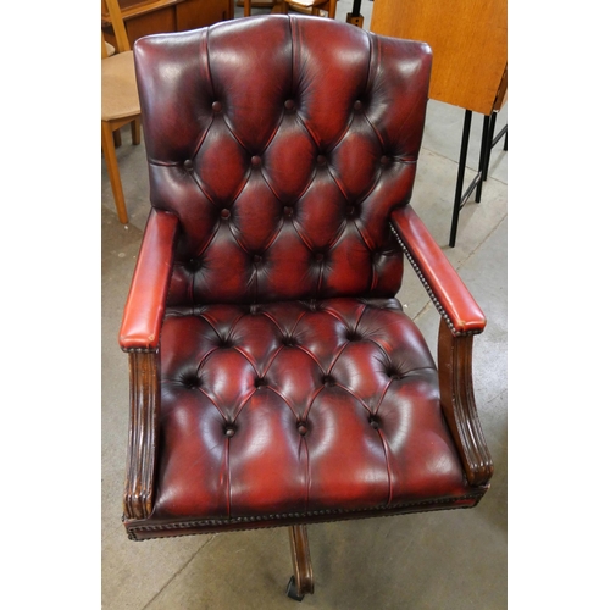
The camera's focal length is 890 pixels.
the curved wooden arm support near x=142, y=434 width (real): 0.05 m
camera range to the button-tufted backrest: 1.69 m
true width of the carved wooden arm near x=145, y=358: 0.06 m
